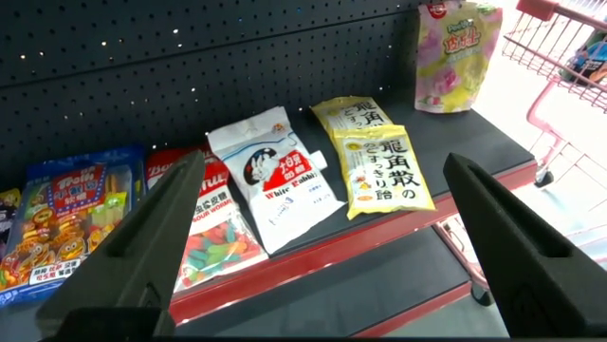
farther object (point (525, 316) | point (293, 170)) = Point (293, 170).
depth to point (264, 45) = 527 millimeters.
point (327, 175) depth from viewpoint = 525 millimeters.
